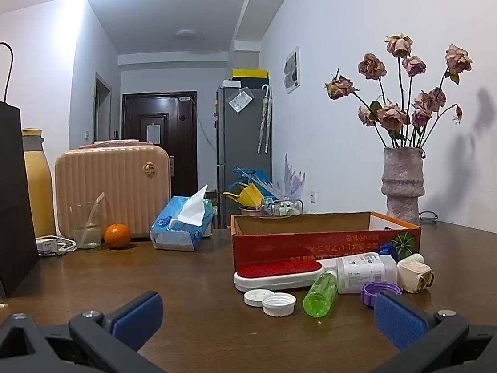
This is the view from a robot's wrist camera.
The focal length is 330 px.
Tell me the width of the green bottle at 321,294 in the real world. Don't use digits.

Three centimetres.

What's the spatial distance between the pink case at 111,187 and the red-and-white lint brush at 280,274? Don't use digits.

Fifty-two centimetres.

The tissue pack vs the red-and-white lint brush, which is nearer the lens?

The red-and-white lint brush.

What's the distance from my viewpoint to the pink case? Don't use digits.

Seventy-five centimetres.

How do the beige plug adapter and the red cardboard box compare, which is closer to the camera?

The beige plug adapter.

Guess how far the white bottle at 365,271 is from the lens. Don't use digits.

Forty-three centimetres.

